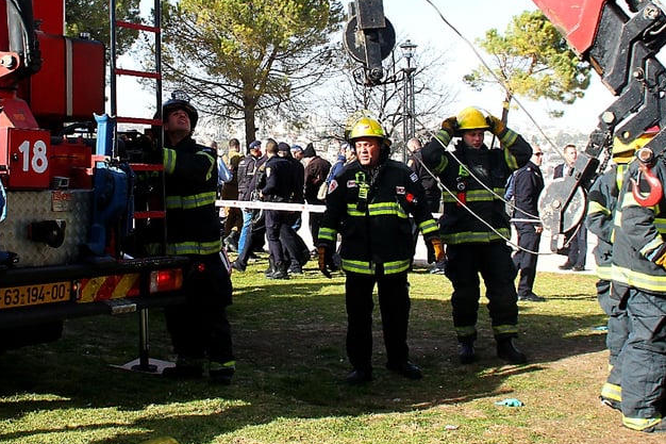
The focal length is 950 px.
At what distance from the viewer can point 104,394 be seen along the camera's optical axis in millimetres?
6059

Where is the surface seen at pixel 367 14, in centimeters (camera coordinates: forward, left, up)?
(526, -19, 116)

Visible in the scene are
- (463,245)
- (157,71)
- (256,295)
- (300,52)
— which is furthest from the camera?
(300,52)

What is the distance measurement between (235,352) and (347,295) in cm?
123

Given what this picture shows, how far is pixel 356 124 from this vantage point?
725cm

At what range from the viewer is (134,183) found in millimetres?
5990

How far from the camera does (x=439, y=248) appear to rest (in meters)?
7.96

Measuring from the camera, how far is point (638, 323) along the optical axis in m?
5.81

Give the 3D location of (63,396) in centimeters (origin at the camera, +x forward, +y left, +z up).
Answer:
(598, 171, -110)

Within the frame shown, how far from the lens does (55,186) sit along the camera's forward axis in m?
5.49

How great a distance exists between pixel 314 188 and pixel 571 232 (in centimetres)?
911

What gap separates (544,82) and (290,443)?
39.3 metres

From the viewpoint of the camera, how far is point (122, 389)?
6.24 m

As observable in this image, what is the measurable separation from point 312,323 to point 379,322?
678 mm

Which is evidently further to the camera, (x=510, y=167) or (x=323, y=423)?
(x=510, y=167)

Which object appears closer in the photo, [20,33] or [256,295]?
[20,33]

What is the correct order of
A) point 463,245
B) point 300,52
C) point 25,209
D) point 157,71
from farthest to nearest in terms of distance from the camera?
point 300,52 > point 463,245 > point 157,71 > point 25,209

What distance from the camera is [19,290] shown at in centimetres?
523

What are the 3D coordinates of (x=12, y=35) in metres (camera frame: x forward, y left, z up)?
(5.65, 1.99, 1.15)

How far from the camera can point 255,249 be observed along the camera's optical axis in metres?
15.7

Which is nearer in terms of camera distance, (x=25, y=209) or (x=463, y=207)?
(x=25, y=209)

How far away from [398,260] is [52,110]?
8.85ft

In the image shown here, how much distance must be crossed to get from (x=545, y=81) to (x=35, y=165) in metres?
39.3
